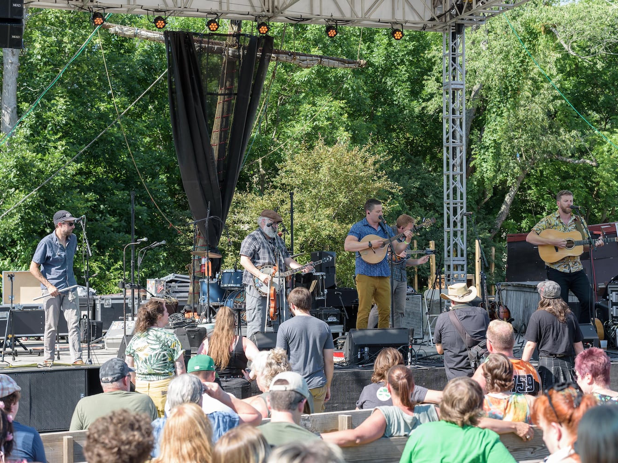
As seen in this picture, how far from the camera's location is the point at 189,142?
12.3 m

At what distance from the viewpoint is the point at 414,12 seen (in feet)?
40.8

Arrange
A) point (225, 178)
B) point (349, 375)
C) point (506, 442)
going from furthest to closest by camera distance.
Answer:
point (225, 178)
point (349, 375)
point (506, 442)

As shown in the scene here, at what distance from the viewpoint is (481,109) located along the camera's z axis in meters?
26.7

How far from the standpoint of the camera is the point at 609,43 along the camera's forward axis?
83.1 feet

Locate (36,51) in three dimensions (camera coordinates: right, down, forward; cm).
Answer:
(-753, -499, 2100)

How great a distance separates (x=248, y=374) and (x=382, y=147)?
1934cm

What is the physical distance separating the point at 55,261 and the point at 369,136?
17.9m

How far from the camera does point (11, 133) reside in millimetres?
19031

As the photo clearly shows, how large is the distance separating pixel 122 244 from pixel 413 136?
11.9 meters

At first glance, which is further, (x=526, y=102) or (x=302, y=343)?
(x=526, y=102)

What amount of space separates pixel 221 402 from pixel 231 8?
28.0 feet

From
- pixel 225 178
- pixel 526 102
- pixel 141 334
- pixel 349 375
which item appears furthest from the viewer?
pixel 526 102

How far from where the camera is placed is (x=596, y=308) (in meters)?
9.97

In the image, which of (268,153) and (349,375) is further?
(268,153)

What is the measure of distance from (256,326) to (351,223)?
12080mm

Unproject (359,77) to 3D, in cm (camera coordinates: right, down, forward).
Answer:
(175, -535, 2624)

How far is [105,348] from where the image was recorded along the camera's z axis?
1077 centimetres

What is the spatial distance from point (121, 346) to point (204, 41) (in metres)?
6.29

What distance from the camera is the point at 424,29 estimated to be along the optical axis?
1275 centimetres

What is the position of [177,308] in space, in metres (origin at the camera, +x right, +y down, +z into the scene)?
(-2.17, 1.27, 12.53)

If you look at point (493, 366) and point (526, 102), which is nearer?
point (493, 366)

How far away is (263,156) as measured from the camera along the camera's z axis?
79.6ft
